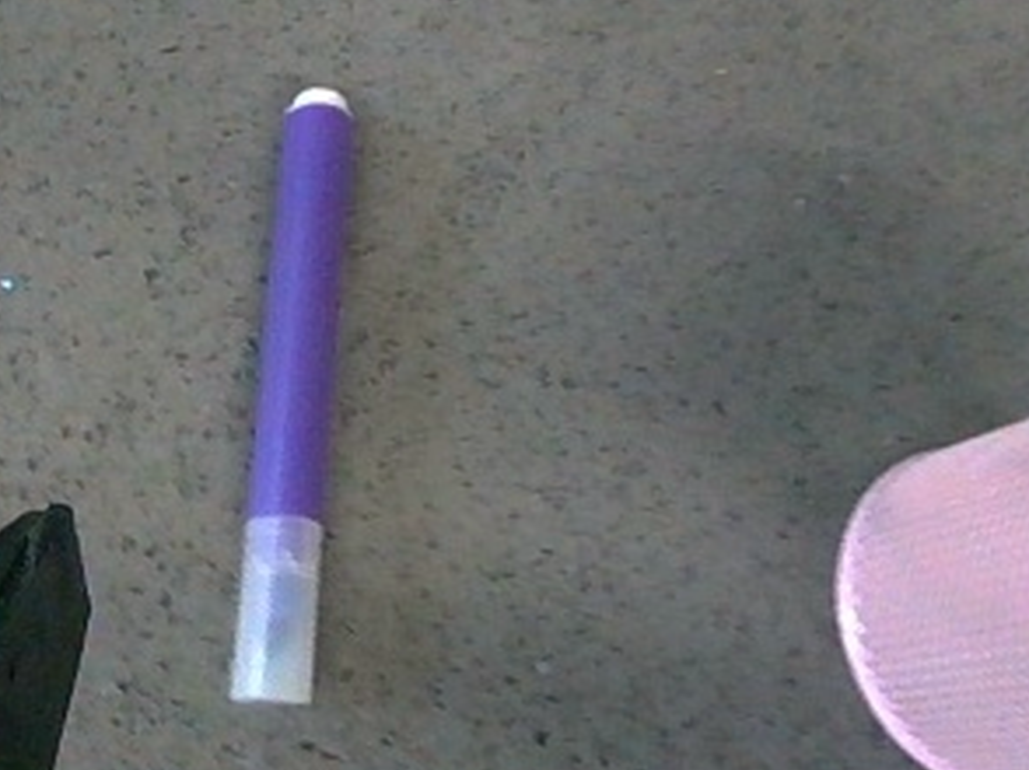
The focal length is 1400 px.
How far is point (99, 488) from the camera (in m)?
0.277
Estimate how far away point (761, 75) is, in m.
0.375
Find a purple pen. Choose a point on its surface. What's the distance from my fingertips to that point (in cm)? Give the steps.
Where the fingertips would meet: at (629, 569), depth ~ 10.2 cm
Purple pen: at (285, 502), depth ~ 27.6 cm
Forward = object depth - fingertip depth = 27.6 - 10.2 = 17.4 cm
Right of the fingertips ~ -5.3 cm
Down from the fingertips ~ 2.3 cm
Distance = sqrt(forward**2 + right**2 + down**2) = sqrt(17.4**2 + (-5.3)**2 + 2.3**2) = 18.3 cm
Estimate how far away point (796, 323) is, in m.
0.348
